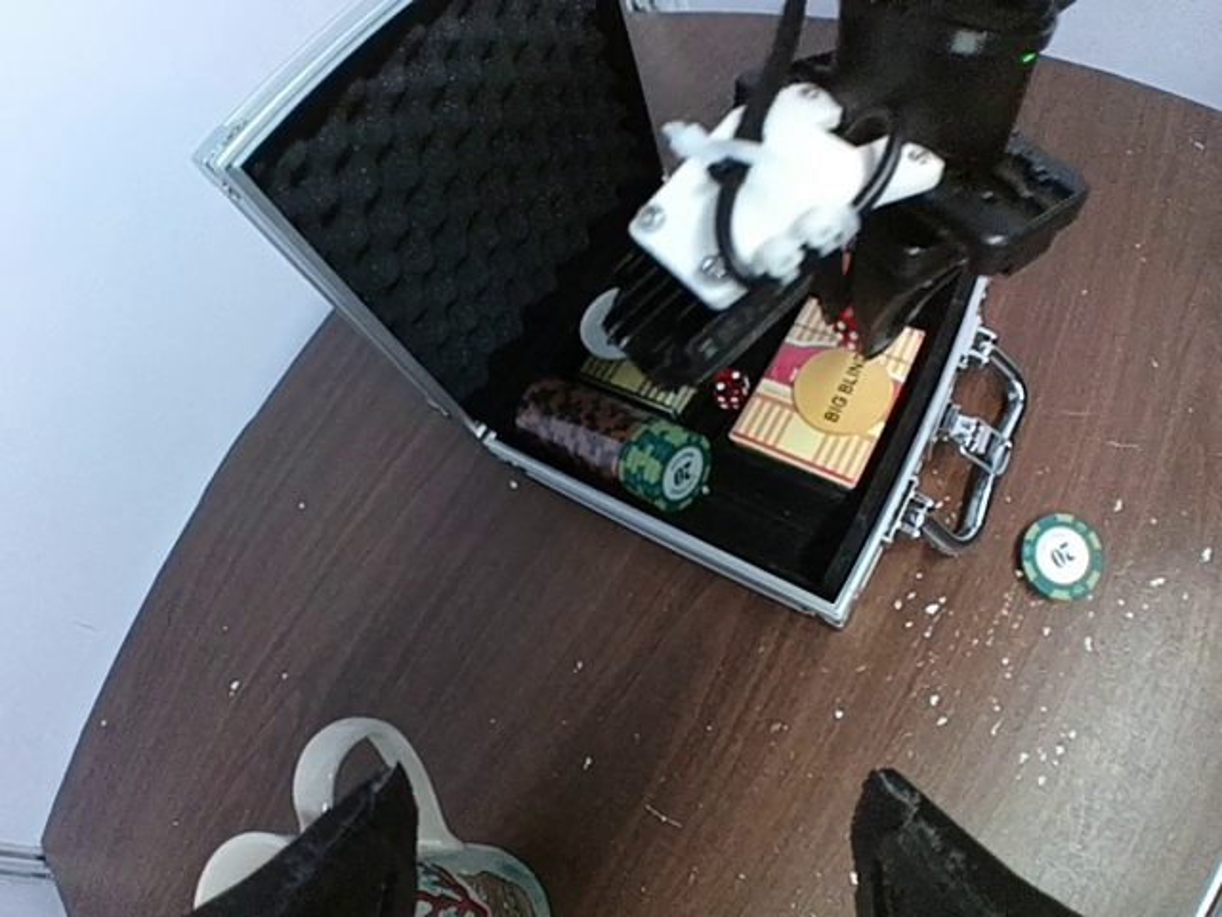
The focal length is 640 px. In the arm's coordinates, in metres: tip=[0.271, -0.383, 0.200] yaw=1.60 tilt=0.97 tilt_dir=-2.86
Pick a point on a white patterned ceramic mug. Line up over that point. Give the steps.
White patterned ceramic mug: pixel (468, 879)
Where the gripper would land: (779, 802)
Offset right in the picture ≈ -0.114 m
Offset up in the picture ≈ -0.034 m
Picture right, in the arm's axes = (cos(yaw), sin(yaw)) = (cos(1.60), sin(1.60)) = (-0.029, 1.000)
Picture up, in the arm's axes = (-sin(yaw), cos(yaw)) = (-1.000, -0.029)
Move = offset right × picture right + offset up × picture up = -0.114 × (-0.029, 1.000) + (-0.034) × (-1.000, -0.029) = (0.037, -0.113) m
Goal = tip + move = (0.271, -0.383) + (0.037, -0.113) = (0.308, -0.496) m
Distance to move = √(0.037² + (-0.113)²) = 0.119 m
Lined up already (within 0.02 m)? 0.119 ≥ 0.02, so no
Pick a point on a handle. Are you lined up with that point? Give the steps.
Handle: pixel (319, 763)
Where the gripper would land: (779, 802)
Offset right in the picture ≈ -0.137 m
Offset up in the picture ≈ 0.006 m
Picture right, in the arm's axes = (cos(yaw), sin(yaw)) = (cos(1.60), sin(1.60)) = (-0.029, 1.000)
Picture up, in the arm's axes = (-sin(yaw), cos(yaw)) = (-1.000, -0.029)
Move = offset right × picture right + offset up × picture up = -0.137 × (-0.029, 1.000) + 0.006 × (-1.000, -0.029) = (-0.002, -0.137) m
Goal = tip + move = (0.271, -0.383) + (-0.002, -0.137) = (0.269, -0.520) m
Distance to move = √((-0.002)² + (-0.137)²) = 0.137 m
Lined up (within 0.02 m)? 0.137 ≥ 0.02, so no
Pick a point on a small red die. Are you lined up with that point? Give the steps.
Small red die: pixel (732, 400)
Where the gripper would land: (779, 802)
Offset right in the picture ≈ -0.006 m
Offset up in the picture ≈ 0.190 m
Picture right, in the arm's axes = (cos(yaw), sin(yaw)) = (cos(1.60), sin(1.60)) = (-0.029, 1.000)
Picture up, in the arm's axes = (-sin(yaw), cos(yaw)) = (-1.000, -0.029)
Move = offset right × picture right + offset up × picture up = -0.006 × (-0.029, 1.000) + 0.190 × (-1.000, -0.029) = (-0.190, -0.012) m
Goal = tip + move = (0.271, -0.383) + (-0.190, -0.012) = (0.081, -0.395) m
Distance to move = √((-0.190)² + (-0.012)²) = 0.190 m
Lined up (within 0.02 m)? 0.190 ≥ 0.02, so no
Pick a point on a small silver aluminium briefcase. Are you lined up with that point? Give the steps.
Small silver aluminium briefcase: pixel (451, 163)
Where the gripper would land: (779, 802)
Offset right in the picture ≈ -0.090 m
Offset up in the picture ≈ 0.239 m
Picture right, in the arm's axes = (cos(yaw), sin(yaw)) = (cos(1.60), sin(1.60)) = (-0.029, 1.000)
Picture up, in the arm's axes = (-sin(yaw), cos(yaw)) = (-1.000, -0.029)
Move = offset right × picture right + offset up × picture up = -0.090 × (-0.029, 1.000) + 0.239 × (-1.000, -0.029) = (-0.236, -0.097) m
Goal = tip + move = (0.271, -0.383) + (-0.236, -0.097) = (0.035, -0.480) m
Distance to move = √((-0.236)² + (-0.097)²) = 0.255 m
Lined up (within 0.02 m)? 0.255 ≥ 0.02, so no
